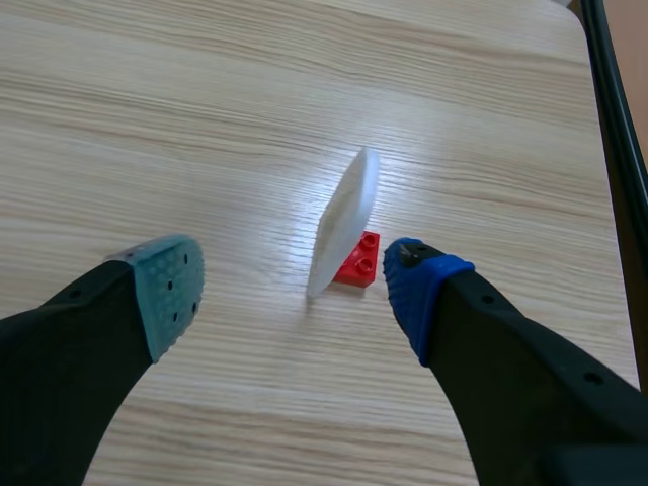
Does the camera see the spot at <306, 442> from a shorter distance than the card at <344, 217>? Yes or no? No
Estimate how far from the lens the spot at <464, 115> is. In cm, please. Its depth is about 33.2 cm.
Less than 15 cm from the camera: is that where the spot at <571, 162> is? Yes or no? No
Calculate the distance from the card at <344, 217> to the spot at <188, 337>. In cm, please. approx 13.1 cm
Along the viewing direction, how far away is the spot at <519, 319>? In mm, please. Depth: 83 mm.
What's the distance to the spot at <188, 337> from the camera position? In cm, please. Estimated at 24.1 cm.
